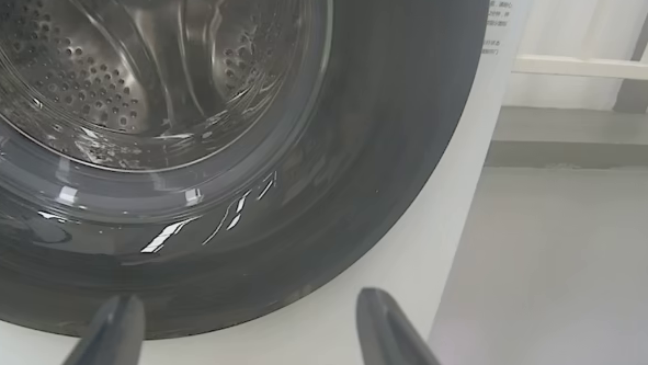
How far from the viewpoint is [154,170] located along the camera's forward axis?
16.99 inches

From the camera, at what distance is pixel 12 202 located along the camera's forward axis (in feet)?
1.248

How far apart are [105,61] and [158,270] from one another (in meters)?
0.162

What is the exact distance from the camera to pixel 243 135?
421 mm

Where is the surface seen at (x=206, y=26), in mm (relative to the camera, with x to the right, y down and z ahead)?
(-84, -111, 390)

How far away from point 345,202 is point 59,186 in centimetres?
22.0

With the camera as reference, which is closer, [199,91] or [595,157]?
[199,91]

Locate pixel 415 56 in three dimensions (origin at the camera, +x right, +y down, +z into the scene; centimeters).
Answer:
(5.6, -7.9, 36.0)

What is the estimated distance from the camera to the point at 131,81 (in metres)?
0.410

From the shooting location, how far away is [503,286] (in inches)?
35.36

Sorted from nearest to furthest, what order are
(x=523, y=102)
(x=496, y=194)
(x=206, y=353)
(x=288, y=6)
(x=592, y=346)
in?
(x=288, y=6)
(x=206, y=353)
(x=592, y=346)
(x=496, y=194)
(x=523, y=102)

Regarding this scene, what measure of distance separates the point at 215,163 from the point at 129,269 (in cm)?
10.5

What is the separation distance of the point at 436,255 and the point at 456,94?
179 mm

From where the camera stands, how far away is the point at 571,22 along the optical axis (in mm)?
1357

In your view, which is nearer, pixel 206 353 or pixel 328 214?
pixel 328 214

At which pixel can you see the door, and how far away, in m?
(419, 102), 0.373 m

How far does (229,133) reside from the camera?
1.390 feet

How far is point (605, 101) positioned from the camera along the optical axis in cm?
150.6
